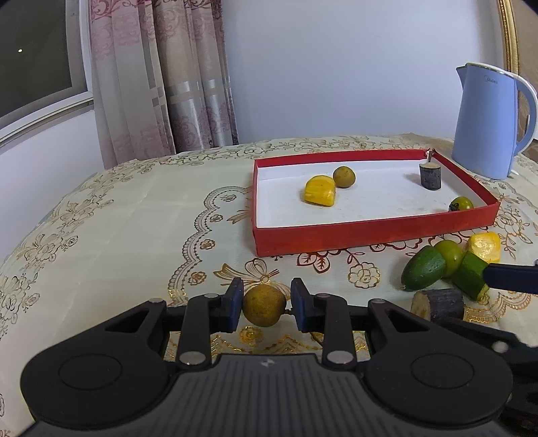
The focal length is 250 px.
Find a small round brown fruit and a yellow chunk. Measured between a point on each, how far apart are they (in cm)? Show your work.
Small round brown fruit: at (264, 302), depth ≈ 13.1 cm
Yellow chunk: at (320, 190), depth ≈ 29.9 cm
Offset across the image ≈ 10.6 cm
Depth offset = 29.9 - 13.1 = 16.8 cm
Straight-line distance = √(offset across the image² + depth offset²) = √(10.6² + 16.8²) = 19.9 cm
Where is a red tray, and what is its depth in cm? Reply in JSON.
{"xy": [387, 207], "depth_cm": 29.3}
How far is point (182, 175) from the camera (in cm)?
44.2
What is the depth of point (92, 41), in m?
0.512
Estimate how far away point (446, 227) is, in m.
0.228
